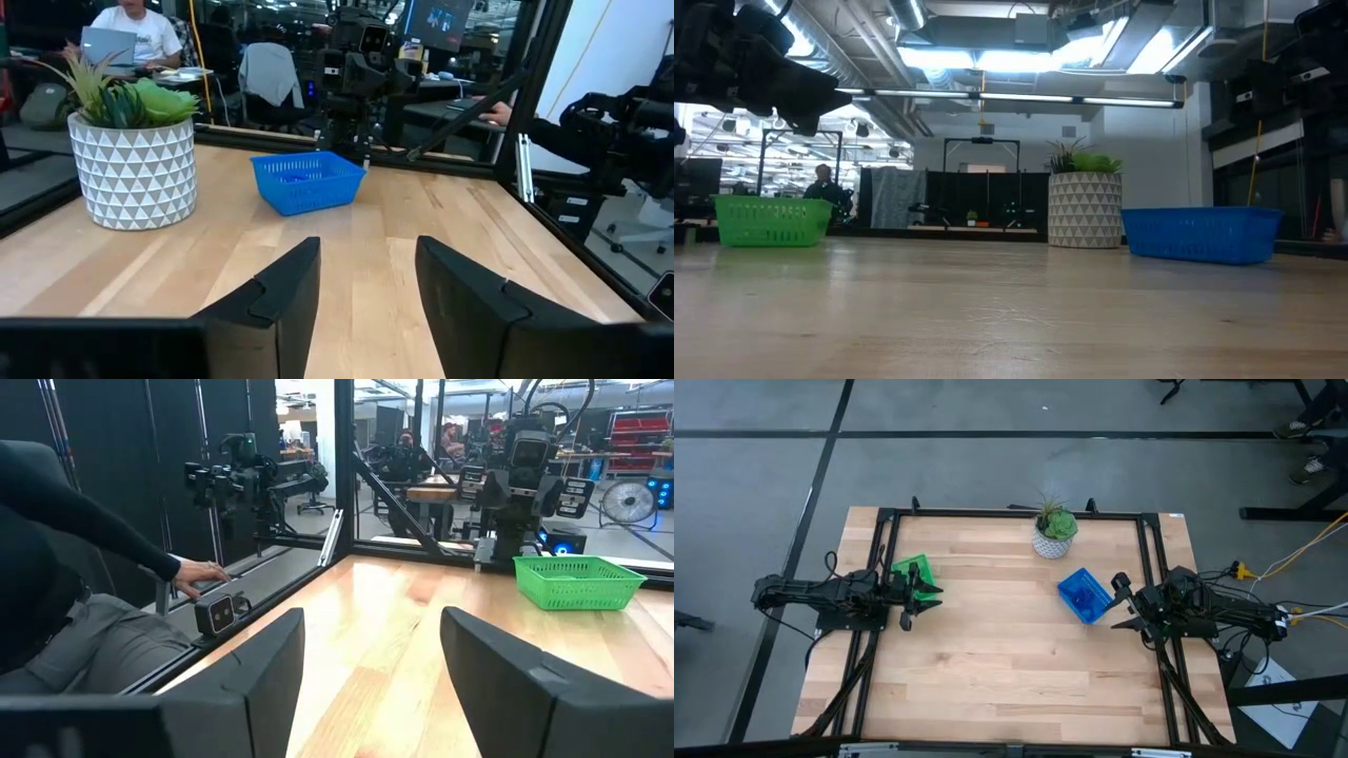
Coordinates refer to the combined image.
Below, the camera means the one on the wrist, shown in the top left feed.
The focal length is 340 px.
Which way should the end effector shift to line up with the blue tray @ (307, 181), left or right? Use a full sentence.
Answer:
The side of the gripper that the blue tray @ (307, 181) is on is the left.
